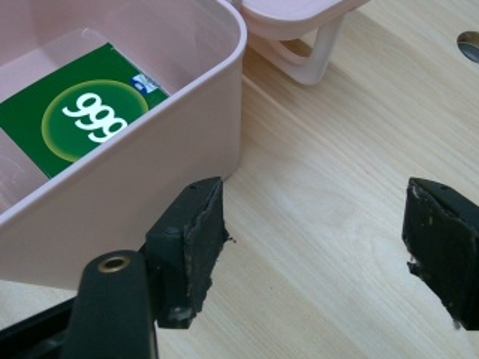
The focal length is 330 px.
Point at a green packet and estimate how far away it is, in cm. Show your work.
Location: (65, 115)
Endpoints: (19, 145), (134, 67)
Size in the image = √((134 - 19)² + (145 - 67)²) = 139 px
True size ≈ 7.3 cm
Distance from the camera = focal length × true size / size in the image = 330 × 7.3 / 139 = 17.3 cm
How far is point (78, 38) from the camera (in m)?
0.288
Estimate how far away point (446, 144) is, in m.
0.295
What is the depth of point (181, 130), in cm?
14.9
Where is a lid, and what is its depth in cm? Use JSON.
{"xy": [280, 18], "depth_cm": 16.3}
